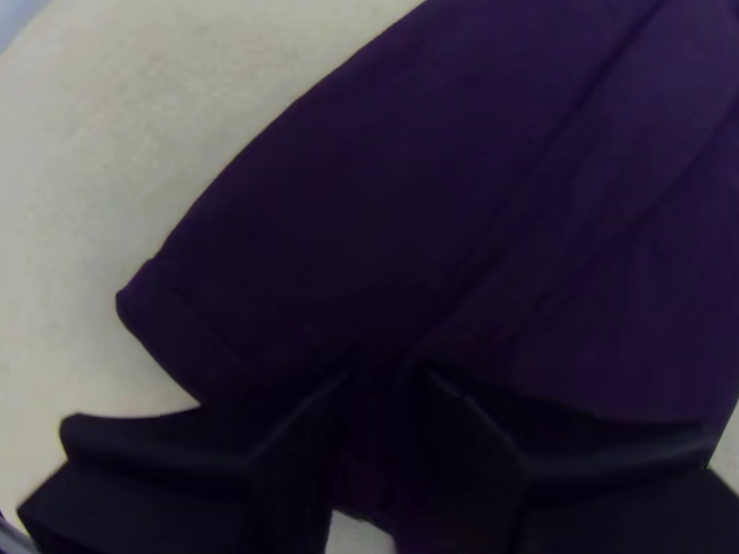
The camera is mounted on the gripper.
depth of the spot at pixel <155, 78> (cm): 13.1
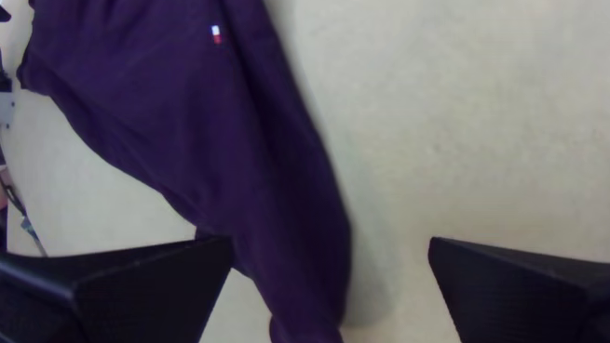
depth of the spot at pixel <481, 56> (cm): 15.5
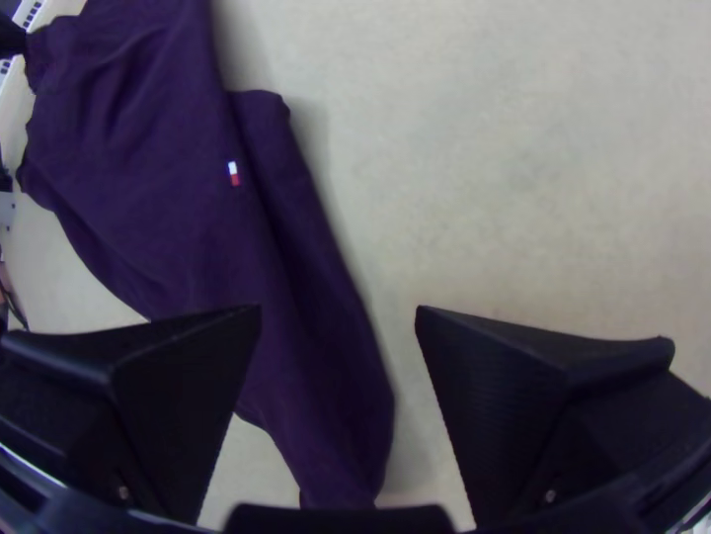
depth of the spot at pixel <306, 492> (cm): 15.2
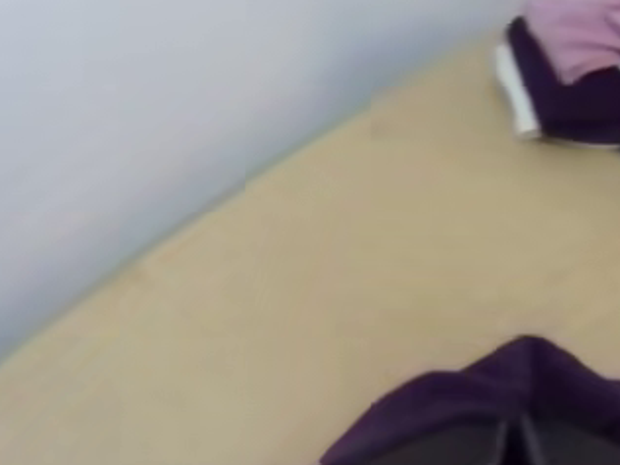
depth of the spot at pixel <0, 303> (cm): 57.1
